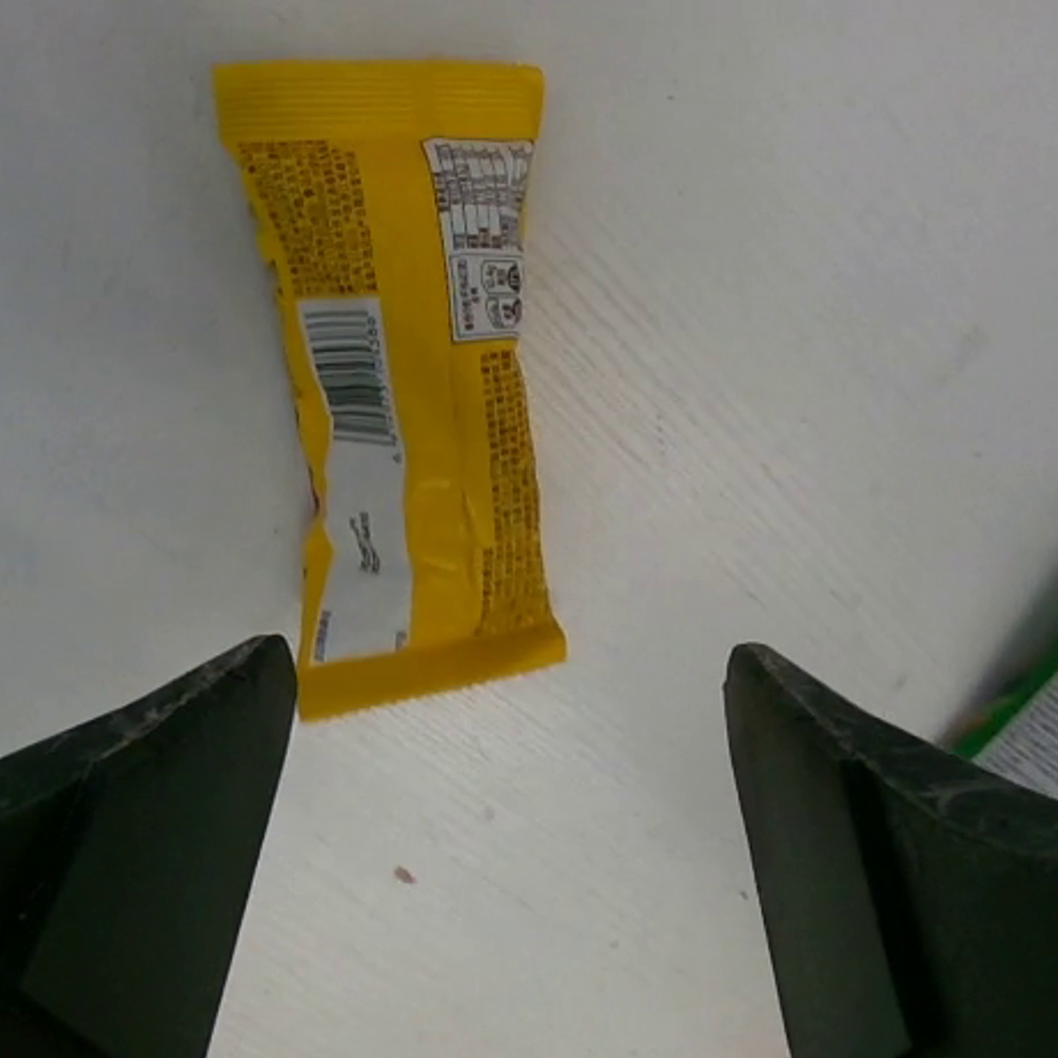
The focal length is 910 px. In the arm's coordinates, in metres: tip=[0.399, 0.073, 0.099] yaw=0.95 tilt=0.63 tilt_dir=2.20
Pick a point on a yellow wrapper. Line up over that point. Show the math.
Yellow wrapper: pixel (382, 166)
Spot straight below the gripper: (459, 564)
Gap right in the image ≈ -0.013 m
Gap up in the image ≈ 0.082 m
Image right, in the arm's axes = (cos(yaw), sin(yaw)) = (cos(0.95), sin(0.95)) = (0.582, 0.813)
Image up, in the arm's axes = (-sin(yaw), cos(yaw)) = (-0.813, 0.582)
Move = gap right × image right + gap up × image up = -0.013 × (0.582, 0.813) + 0.082 × (-0.813, 0.582) = (-0.074, 0.037) m
New position = tip + move = (0.399, 0.073) + (-0.074, 0.037) = (0.325, 0.110) m
Length of the move = √((-0.074)² + 0.037²) = 0.083 m
Lined up to begin with (within 0.02 m)? 0.083 ≥ 0.02, so no
